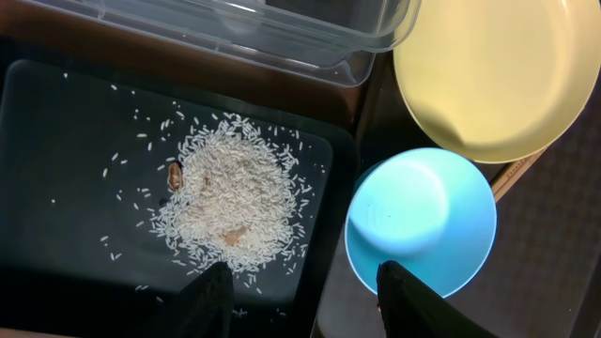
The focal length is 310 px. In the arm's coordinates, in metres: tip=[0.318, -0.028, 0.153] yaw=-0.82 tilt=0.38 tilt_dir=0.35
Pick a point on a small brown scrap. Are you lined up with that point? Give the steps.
Small brown scrap: pixel (176, 178)
Where the gripper would land: (272, 190)
Error right in the image ≈ -0.075 m
Error up in the image ≈ 0.010 m
Image right, in the arm's axes = (cos(yaw), sin(yaw)) = (cos(-0.82), sin(-0.82)) = (0.682, -0.731)
Image up, in the arm's axes = (-sin(yaw), cos(yaw)) = (0.731, 0.682)
Move = error right * image right + error up * image up = -0.075 * (0.682, -0.731) + 0.010 * (0.731, 0.682) = (-0.044, 0.062) m
Goal = tip + move = (0.318, -0.028) + (-0.044, 0.062) = (0.274, 0.034) m
Length of the move = sqrt((-0.044)^2 + 0.062^2) = 0.076 m
Lined up (within 0.02 m)? 0.076 >= 0.02, so no
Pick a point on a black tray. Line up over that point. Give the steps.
Black tray: pixel (68, 122)
Where the gripper would land: (272, 190)
Error right in the image ≈ -0.152 m
Error up in the image ≈ 0.053 m
Image right, in the arm's axes = (cos(yaw), sin(yaw)) = (cos(-0.82), sin(-0.82)) = (0.682, -0.731)
Image up, in the arm's axes = (-sin(yaw), cos(yaw)) = (0.731, 0.682)
Move = error right * image right + error up * image up = -0.152 * (0.682, -0.731) + 0.053 * (0.731, 0.682) = (-0.065, 0.147) m
Goal = tip + move = (0.318, -0.028) + (-0.065, 0.147) = (0.253, 0.119) m
Length of the move = sqrt((-0.065)^2 + 0.147^2) = 0.161 m
Already lined up (within 0.02 m)? 0.161 >= 0.02, so no
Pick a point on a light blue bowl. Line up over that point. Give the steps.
Light blue bowl: pixel (423, 214)
Where the gripper would land: (272, 190)
Error right in the image ≈ 0.134 m
Error up in the image ≈ -0.024 m
Image right, in the arm's axes = (cos(yaw), sin(yaw)) = (cos(-0.82), sin(-0.82)) = (0.682, -0.731)
Image up, in the arm's axes = (-sin(yaw), cos(yaw)) = (0.731, 0.682)
Move = error right * image right + error up * image up = 0.134 * (0.682, -0.731) + (-0.024) * (0.731, 0.682) = (0.074, -0.114) m
Goal = tip + move = (0.318, -0.028) + (0.074, -0.114) = (0.392, -0.142) m
Length of the move = sqrt(0.074^2 + (-0.114)^2) = 0.136 m
Already lined up (within 0.02 m)? 0.136 >= 0.02, so no
